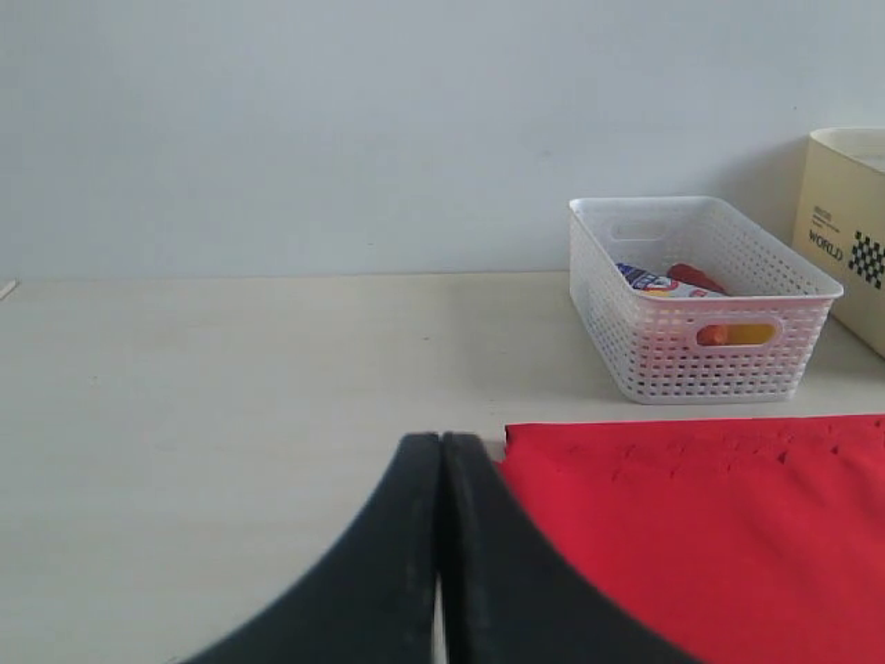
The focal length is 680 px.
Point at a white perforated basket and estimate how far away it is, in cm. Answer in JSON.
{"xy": [643, 332], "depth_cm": 45.2}
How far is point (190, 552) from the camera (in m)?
0.366
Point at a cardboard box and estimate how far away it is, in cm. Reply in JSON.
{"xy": [840, 217], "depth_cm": 57.5}
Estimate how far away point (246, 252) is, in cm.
66.0
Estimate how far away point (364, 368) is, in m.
0.528
